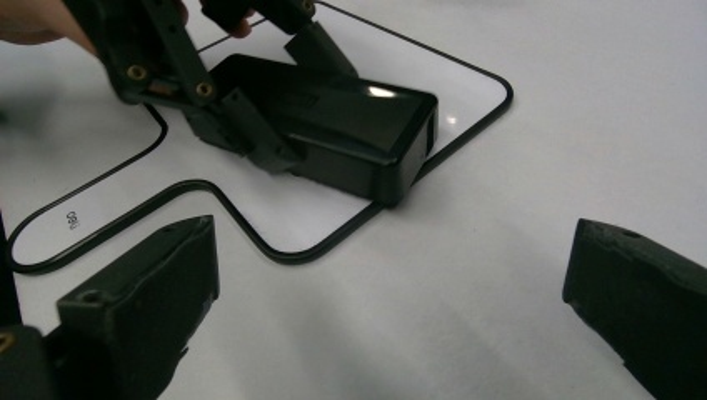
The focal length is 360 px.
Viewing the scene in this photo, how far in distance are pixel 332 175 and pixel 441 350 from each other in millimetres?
84

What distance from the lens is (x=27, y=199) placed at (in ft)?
0.663

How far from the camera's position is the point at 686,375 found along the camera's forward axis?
0.202 ft

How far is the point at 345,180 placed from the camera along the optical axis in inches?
6.35

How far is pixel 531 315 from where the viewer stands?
13.0 cm

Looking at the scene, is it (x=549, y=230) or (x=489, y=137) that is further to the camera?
(x=489, y=137)

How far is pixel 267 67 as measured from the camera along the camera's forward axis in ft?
0.630

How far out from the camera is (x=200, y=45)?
0.286 metres

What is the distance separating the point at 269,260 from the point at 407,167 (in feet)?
0.236

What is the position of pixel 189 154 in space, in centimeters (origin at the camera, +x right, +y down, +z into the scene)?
(-9.2, -2.5, 20.2)

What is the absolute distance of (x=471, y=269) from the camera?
0.473 feet

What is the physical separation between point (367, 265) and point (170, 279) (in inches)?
3.62

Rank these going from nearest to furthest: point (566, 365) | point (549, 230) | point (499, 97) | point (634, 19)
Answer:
point (566, 365) < point (549, 230) < point (499, 97) < point (634, 19)

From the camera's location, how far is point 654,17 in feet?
0.756

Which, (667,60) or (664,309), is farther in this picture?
(667,60)

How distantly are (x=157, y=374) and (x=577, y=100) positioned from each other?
22.0 cm

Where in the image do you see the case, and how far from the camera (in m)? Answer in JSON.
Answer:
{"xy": [350, 125], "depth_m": 0.156}

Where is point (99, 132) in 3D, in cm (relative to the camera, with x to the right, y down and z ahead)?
(-16.4, -4.4, 23.3)
